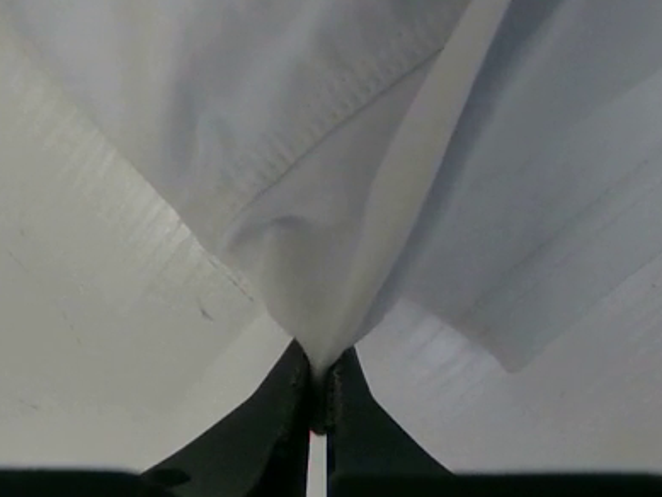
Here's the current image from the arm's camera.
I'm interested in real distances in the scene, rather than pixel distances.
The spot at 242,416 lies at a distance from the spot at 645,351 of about 13 cm.
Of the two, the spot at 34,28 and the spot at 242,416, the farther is the spot at 34,28.
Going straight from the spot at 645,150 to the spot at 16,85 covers 16 cm.
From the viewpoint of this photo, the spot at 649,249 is 17 cm away.
